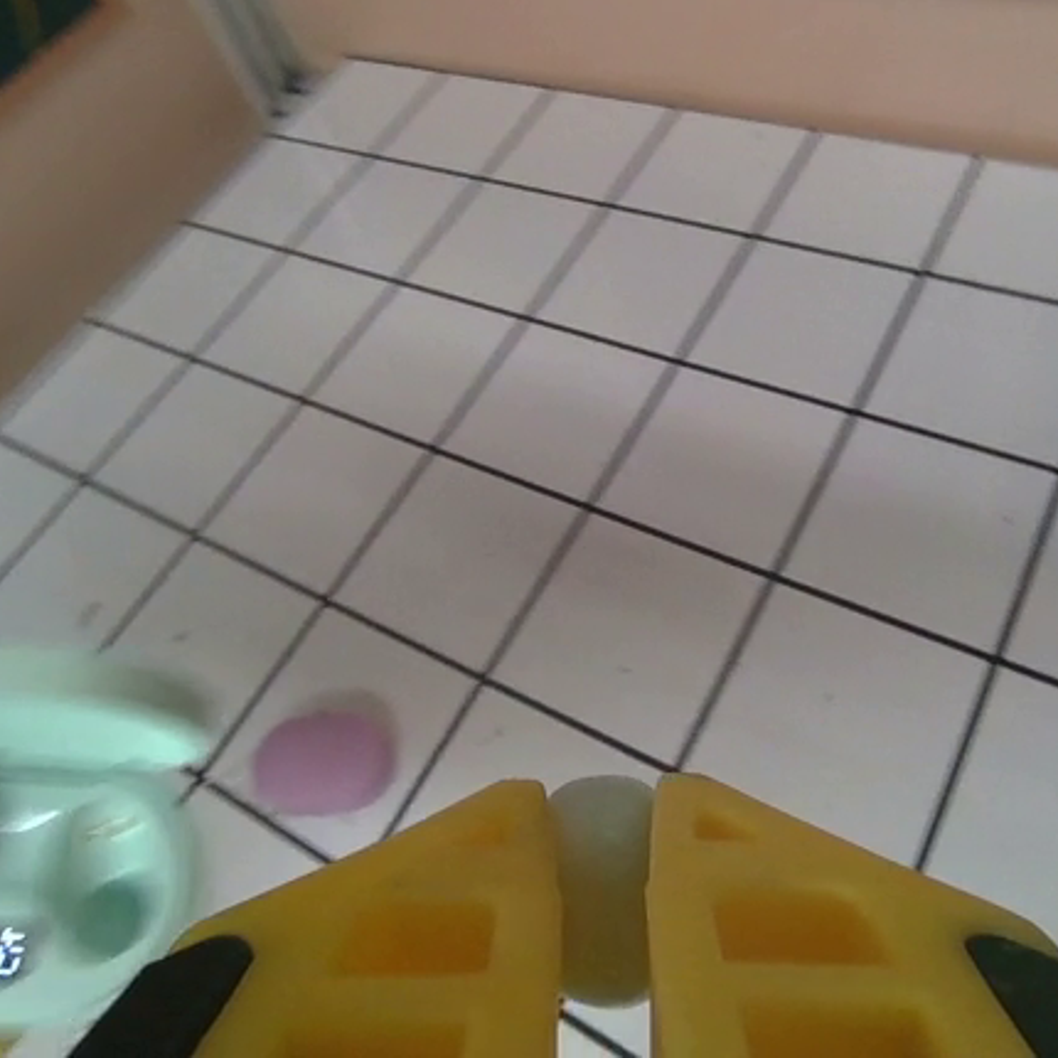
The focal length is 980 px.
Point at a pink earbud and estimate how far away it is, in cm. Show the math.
Location: (328, 751)
Endpoints: (323, 709), (323, 815)
Size in the image = 815 − 709 = 106 px
Actual size ≈ 4.8 cm
Distance from the camera = focal length × actual size / size in the image = 980 × 4.8 / 106 = 44.4 cm
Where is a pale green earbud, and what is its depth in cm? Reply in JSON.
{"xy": [601, 889], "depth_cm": 8.8}
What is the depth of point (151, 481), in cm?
56.6
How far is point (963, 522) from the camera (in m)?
0.44
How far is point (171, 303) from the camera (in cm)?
65.6
